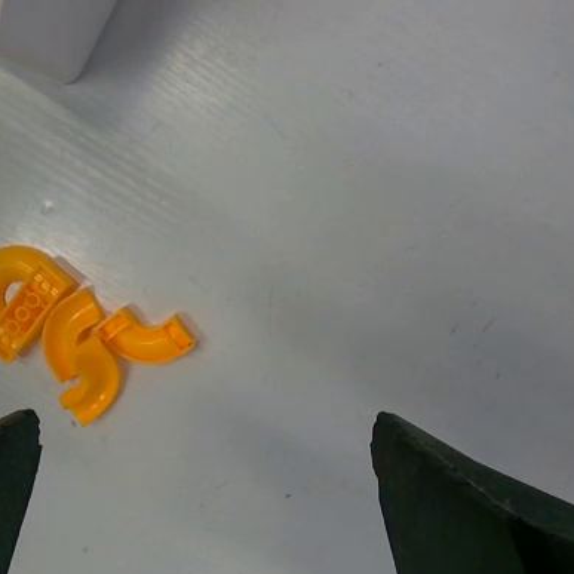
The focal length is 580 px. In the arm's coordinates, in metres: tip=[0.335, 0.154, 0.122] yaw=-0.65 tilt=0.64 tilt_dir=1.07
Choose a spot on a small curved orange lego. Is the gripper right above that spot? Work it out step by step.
Small curved orange lego: at (68, 322)
Where the gripper would land: (242, 334)
Gap right in the picture: about -0.076 m
Gap up in the picture: about 0.005 m
Picture right, in the arm's axes = (cos(yaw), sin(yaw)) = (cos(-0.65), sin(-0.65)) = (0.796, -0.605)
Picture up, in the arm's axes = (-sin(yaw), cos(yaw)) = (0.605, 0.796)
Move = gap right * picture right + gap up * picture up = -0.076 * (0.796, -0.605) + 0.005 * (0.605, 0.796) = (-0.057, 0.050) m
Goal = tip + move = (0.335, 0.154) + (-0.057, 0.050) = (0.278, 0.204) m
Distance to move = sqrt((-0.057)^2 + 0.050^2) = 0.076 m
Lined up (within 0.02 m)? 0.076 >= 0.02, so no
